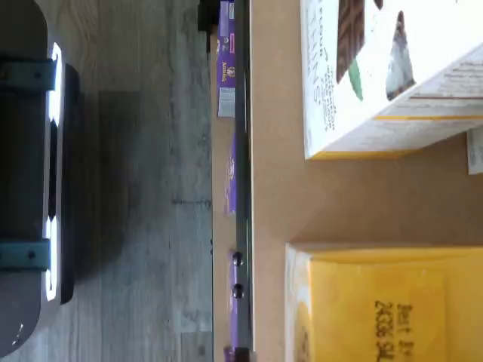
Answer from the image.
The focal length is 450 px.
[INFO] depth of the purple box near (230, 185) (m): 0.75
